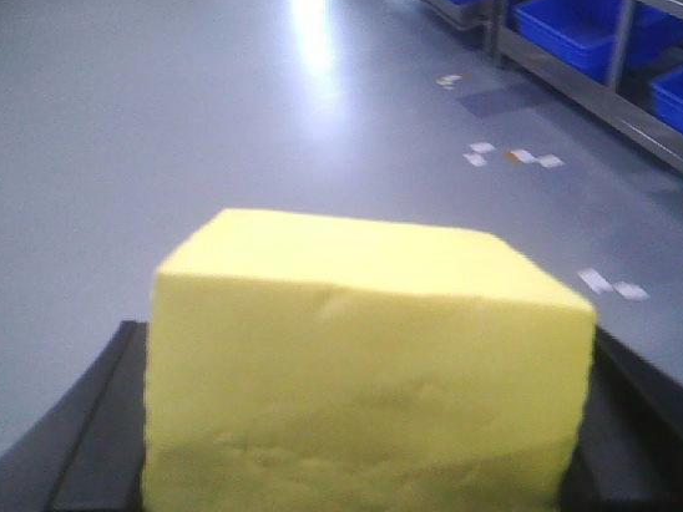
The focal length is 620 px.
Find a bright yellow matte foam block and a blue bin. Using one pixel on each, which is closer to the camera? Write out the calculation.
Bright yellow matte foam block: at (345, 365), depth ≈ 8.0 cm
Blue bin: at (572, 20), depth ≈ 230.1 cm
Comparison: 8.0 < 230.1
Closer to the camera: bright yellow matte foam block
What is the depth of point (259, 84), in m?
2.504
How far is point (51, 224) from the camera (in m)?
1.812
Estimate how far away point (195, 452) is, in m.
0.083
